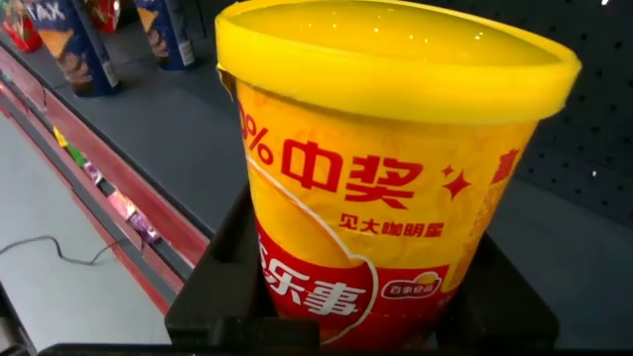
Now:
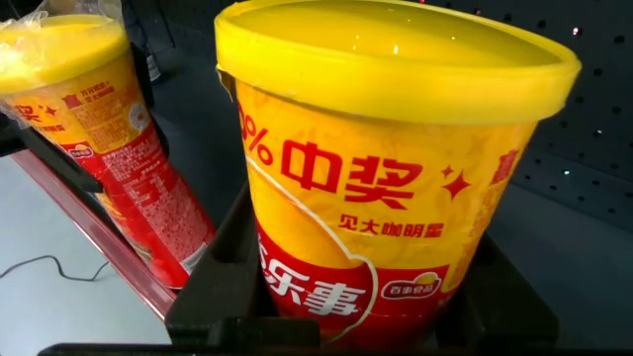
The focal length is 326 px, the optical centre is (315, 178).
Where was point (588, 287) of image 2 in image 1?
[582, 264]
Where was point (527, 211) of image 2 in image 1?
[529, 199]
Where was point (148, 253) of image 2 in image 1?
moved
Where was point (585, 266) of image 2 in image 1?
[579, 247]
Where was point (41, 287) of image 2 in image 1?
[39, 267]
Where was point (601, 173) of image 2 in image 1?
[598, 167]
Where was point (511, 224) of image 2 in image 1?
[515, 209]
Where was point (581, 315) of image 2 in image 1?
[574, 286]
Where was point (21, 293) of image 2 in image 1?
[19, 272]
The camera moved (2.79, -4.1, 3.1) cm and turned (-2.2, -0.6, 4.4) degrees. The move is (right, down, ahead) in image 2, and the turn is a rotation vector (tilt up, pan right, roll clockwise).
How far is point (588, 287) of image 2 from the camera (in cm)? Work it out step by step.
In image 1: (582, 264)
Lens distortion: small
Corrected for the turn = (582, 264) rotated by (2.2, 0.6, -4.4) degrees = (591, 231)
Disparity in y = 231 - 287 = -56 px
Pixels from centre = 231 - 178 = 53 px
Depth = (focal length · move down - pixels from centre · move ahead) / disparity = (326 · (-4.1) - 53 · 3.1) / (-56) = (-1336.6 - 164.3) / (-56) = -1500.9 / (-56) = 26.8 cm
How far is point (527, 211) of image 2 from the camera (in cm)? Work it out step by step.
In image 1: (529, 199)
Lens distortion: small
Corrected for the turn = (529, 199) rotated by (2.2, 0.6, -4.4) degrees = (534, 170)
Disparity in y = 170 - 211 = -41 px
Pixels from centre = 170 - 178 = -8 px
Depth = (focal length · move down - pixels from centre · move ahead) / disparity = (326 · (-4.1) - (-8) · 3.1) / (-41) = (-1336.6 - (-24.8)) / (-41) = -1311.8 / (-41) = 32.0 cm
